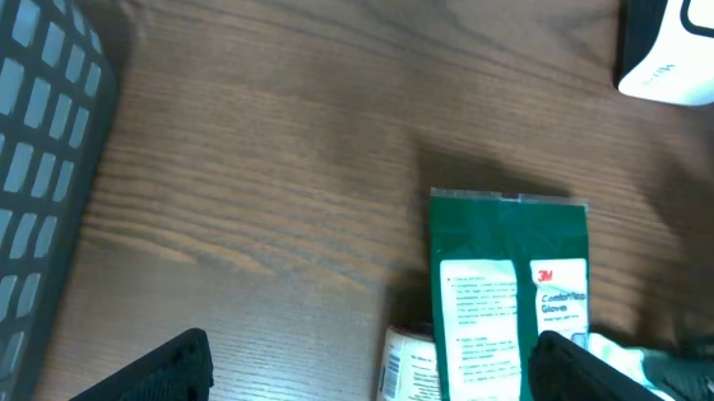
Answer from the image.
I want to know how far pixel (140, 325) is from the camera. Report lengths in millimeters. Use a full sentence. -> The camera depth at pixel (140, 325) is 305 millimetres.
Pixel (325, 56) — depth, in millimeters? Use a full sentence. -> From the lens, pixel (325, 56) is about 343 millimetres away.
Find the distance between pixel (219, 78) and the camera. Report lengths in millimeters. Use a full sentence. -> In camera coordinates, pixel (219, 78) has a depth of 336 millimetres.
What's the distance to pixel (28, 376) from the camera position, in millimeters? Use a full sentence. -> Pixel (28, 376) has a depth from the camera of 281 millimetres.
Tell me the distance from the viewpoint to pixel (189, 321). Report lengths in millimeters. Use a full sentence. -> The distance from the camera to pixel (189, 321) is 307 millimetres.
What's the depth of pixel (355, 126) in this frame, in millimeters? Use a full sentence. -> Relative to the camera, pixel (355, 126) sits at a depth of 336 millimetres.
From the camera's point of view, is pixel (349, 49) more than 830 millimetres away? -> no
